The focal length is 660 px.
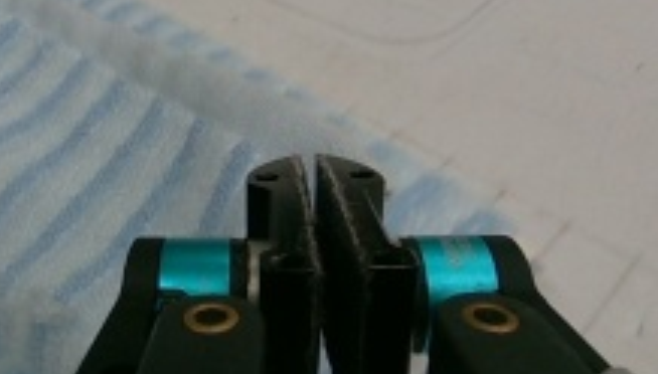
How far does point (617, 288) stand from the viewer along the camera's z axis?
0.179 metres

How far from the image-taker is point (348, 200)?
9.4cm

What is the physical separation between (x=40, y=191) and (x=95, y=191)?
17 millimetres

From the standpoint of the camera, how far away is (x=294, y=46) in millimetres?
253

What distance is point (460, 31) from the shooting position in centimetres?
25.0

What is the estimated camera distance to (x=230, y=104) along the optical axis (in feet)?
0.692

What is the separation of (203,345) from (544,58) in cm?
20.3

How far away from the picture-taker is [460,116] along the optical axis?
0.222 meters

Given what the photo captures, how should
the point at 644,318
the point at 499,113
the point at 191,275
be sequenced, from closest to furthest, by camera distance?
1. the point at 191,275
2. the point at 644,318
3. the point at 499,113

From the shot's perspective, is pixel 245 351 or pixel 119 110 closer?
pixel 245 351

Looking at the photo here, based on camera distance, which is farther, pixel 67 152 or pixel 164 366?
pixel 67 152

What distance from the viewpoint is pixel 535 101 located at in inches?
8.84

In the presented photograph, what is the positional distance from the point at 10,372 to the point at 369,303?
5.28 inches

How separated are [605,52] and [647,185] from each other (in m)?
0.059

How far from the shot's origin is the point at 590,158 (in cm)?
20.7

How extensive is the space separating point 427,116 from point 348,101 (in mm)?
27

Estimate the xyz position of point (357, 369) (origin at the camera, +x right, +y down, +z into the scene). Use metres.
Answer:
(0.003, 0.022, 0.080)

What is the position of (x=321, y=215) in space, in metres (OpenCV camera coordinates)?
(-0.001, 0.004, 0.101)

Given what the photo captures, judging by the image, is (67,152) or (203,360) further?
(67,152)

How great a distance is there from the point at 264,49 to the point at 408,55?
54mm

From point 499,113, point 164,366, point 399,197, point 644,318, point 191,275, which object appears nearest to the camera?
point 164,366

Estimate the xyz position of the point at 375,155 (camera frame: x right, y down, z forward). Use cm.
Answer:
(1.4, -1.0, 21.1)

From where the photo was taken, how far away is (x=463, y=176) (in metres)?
0.205
